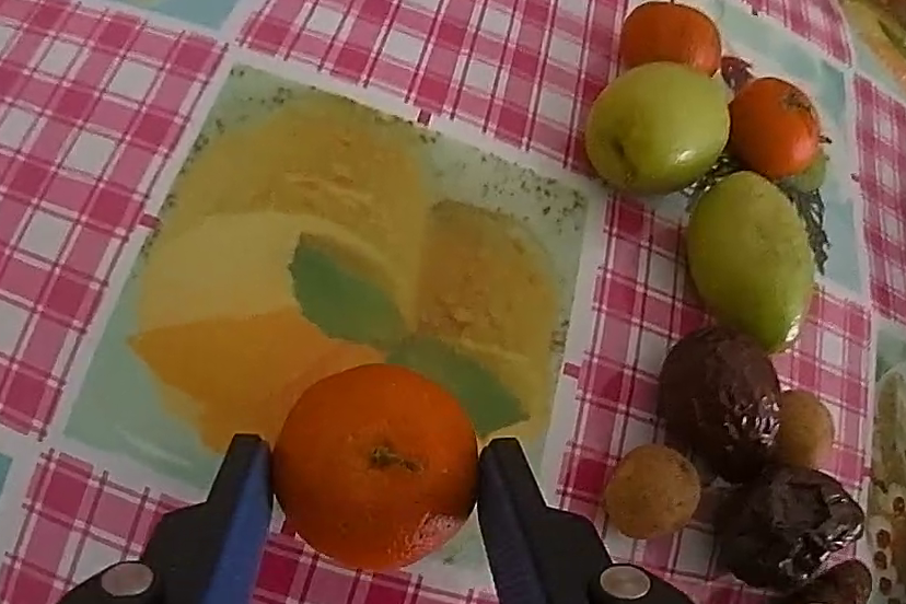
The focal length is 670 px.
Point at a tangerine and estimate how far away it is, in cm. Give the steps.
Pixel: (376, 451)
Opposite edges: (374, 364), (374, 570)
Span in the image = 570 - 364 = 206 px
Actual span: about 3.9 cm
Depth = focal length * actual span / span in the image = 670 * 3.9 / 206 = 12.7 cm
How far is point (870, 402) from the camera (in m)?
0.192
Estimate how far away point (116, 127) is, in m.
0.177
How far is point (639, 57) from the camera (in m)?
0.204
